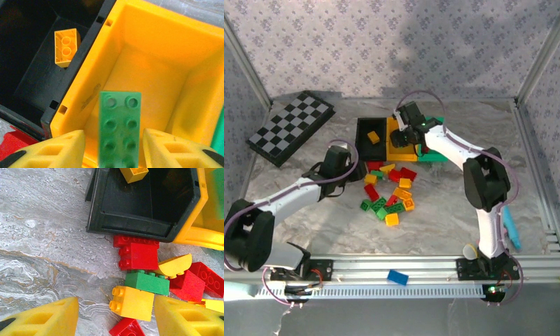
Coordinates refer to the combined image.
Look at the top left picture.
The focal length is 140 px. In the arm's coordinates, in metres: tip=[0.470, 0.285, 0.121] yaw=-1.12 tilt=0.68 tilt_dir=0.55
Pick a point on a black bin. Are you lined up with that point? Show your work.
Black bin: pixel (38, 87)
Going straight down, the gripper lands at: (114, 135)
Error right in the picture ~ -0.119 m
Error up in the picture ~ 0.057 m
Picture right, in the arm's axes = (cos(yaw), sin(yaw)) = (cos(-1.12), sin(-1.12)) = (0.436, -0.900)
Picture up, in the arm's axes = (-sin(yaw), cos(yaw)) = (0.900, 0.436)
Move = error right * picture right + error up * picture up = -0.119 * (0.436, -0.900) + 0.057 * (0.900, 0.436) = (-0.001, 0.132) m
New position = tip + move = (0.470, 0.285) + (-0.001, 0.132) = (0.469, 0.417) m
Length of the move = sqrt((-0.001)**2 + 0.132**2) = 0.132 m
Lined up (within 0.02 m)? 0.132 >= 0.02, so no
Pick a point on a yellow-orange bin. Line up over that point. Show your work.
Yellow-orange bin: pixel (157, 45)
Going straight down, the gripper lands at: (114, 135)
Error right in the picture ~ 0.052 m
Error up in the picture ~ 0.099 m
Picture right, in the arm's axes = (cos(yaw), sin(yaw)) = (cos(-1.12), sin(-1.12)) = (0.436, -0.900)
Picture up, in the arm's axes = (-sin(yaw), cos(yaw)) = (0.900, 0.436)
Move = error right * picture right + error up * picture up = 0.052 * (0.436, -0.900) + 0.099 * (0.900, 0.436) = (0.112, -0.004) m
New position = tip + move = (0.470, 0.285) + (0.112, -0.004) = (0.582, 0.281) m
Length of the move = sqrt(0.112**2 + (-0.004)**2) = 0.112 m
Lined up to begin with (within 0.02 m)? 0.112 >= 0.02, so no
